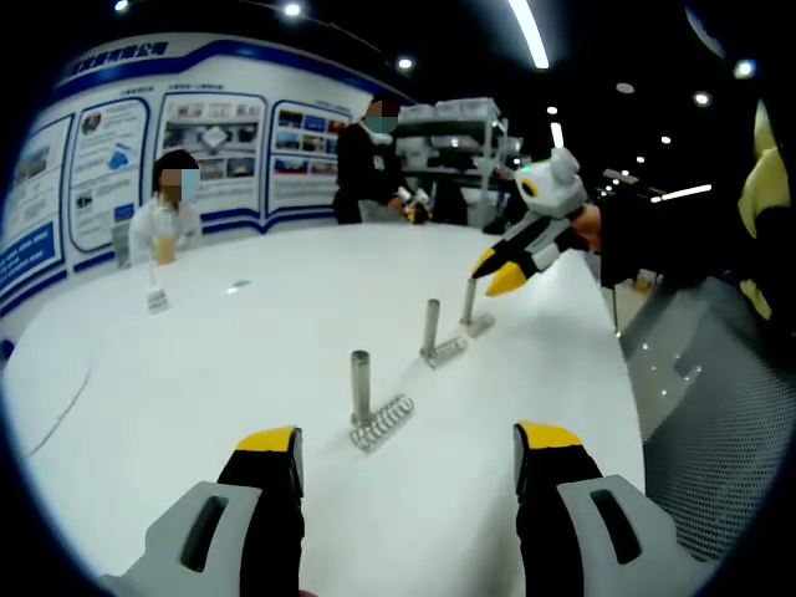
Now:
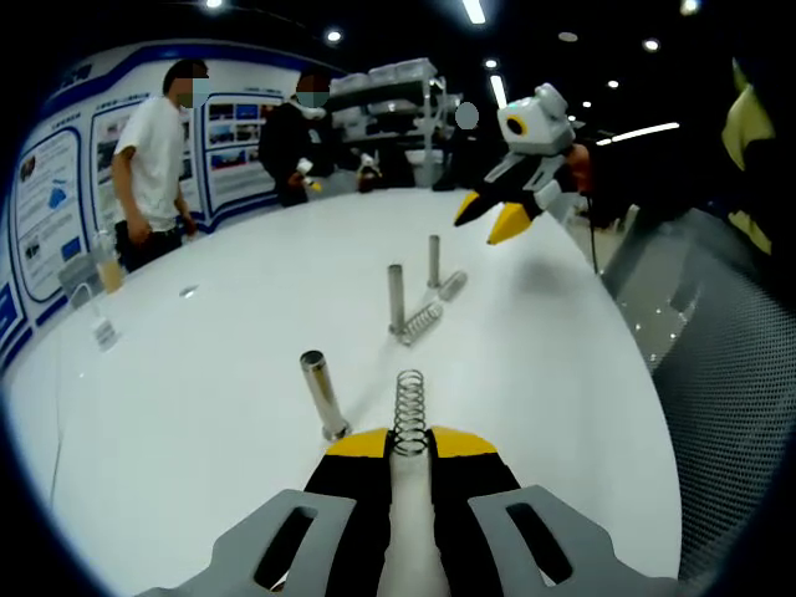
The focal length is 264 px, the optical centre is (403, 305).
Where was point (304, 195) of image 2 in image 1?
[358, 216]
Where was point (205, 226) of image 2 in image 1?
[259, 226]
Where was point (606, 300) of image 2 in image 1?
[617, 357]
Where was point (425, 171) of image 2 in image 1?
[479, 211]
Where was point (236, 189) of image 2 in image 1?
[295, 197]
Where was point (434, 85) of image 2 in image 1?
[496, 126]
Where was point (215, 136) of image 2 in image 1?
[282, 141]
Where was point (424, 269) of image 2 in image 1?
[459, 307]
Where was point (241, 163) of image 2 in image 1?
[303, 173]
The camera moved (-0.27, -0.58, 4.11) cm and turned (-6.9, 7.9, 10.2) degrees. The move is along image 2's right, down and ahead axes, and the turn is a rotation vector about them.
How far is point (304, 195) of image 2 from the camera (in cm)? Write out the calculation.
Match in image 1: (358, 216)
Lens distortion: too large to triangulate
Estimated depth: about 132.2 cm
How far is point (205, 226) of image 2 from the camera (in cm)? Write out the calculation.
Match in image 1: (259, 226)
Lens distortion: too large to triangulate
Estimated depth: about 163.9 cm
